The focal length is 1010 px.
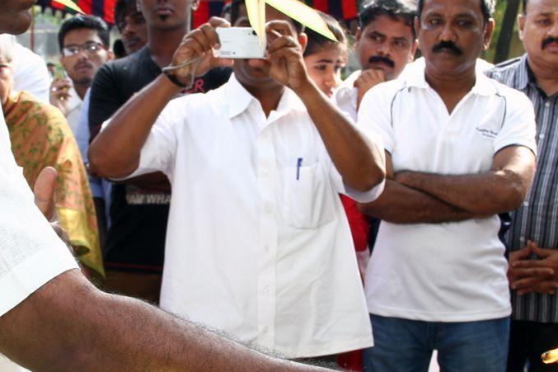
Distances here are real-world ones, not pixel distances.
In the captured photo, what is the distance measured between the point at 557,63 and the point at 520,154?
0.62m

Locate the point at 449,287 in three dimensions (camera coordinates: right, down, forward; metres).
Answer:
(0.58, 0.35, 3.53)

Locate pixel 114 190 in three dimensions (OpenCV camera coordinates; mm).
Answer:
(-670, 17, 4104)

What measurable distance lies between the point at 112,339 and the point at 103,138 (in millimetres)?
1975

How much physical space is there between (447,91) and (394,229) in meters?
0.56

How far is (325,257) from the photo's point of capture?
10.9 feet

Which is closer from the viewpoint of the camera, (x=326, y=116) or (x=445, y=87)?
(x=326, y=116)

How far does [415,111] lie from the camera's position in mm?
3740

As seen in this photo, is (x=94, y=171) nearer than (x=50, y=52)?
Yes

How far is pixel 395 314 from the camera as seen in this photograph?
141 inches

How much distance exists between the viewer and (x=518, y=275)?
3.77 metres

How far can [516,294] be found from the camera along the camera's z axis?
12.6ft

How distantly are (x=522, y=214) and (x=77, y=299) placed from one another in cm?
284

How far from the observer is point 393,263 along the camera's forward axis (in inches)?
142

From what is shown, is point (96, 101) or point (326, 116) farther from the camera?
point (96, 101)

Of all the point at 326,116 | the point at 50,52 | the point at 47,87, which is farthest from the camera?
the point at 50,52

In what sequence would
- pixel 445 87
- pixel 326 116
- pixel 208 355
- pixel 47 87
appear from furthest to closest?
pixel 47 87 → pixel 445 87 → pixel 326 116 → pixel 208 355

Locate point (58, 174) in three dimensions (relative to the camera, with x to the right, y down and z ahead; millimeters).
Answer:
(-720, -38, 3261)

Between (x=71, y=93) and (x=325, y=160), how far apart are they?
298cm

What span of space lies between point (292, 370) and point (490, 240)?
2.29m

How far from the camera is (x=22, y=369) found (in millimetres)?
1632

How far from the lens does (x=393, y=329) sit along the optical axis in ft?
11.8

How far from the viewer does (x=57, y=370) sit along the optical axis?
1.35 metres
